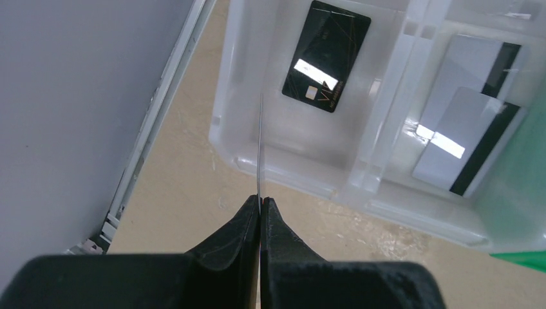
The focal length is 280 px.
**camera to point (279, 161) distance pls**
about 10.1 inches

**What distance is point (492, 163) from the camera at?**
about 9.1 inches

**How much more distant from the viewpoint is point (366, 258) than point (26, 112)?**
about 3.1 inches

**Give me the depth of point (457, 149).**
about 9.3 inches

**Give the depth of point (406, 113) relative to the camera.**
about 6.8 inches

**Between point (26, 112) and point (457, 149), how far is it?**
about 14.0 inches

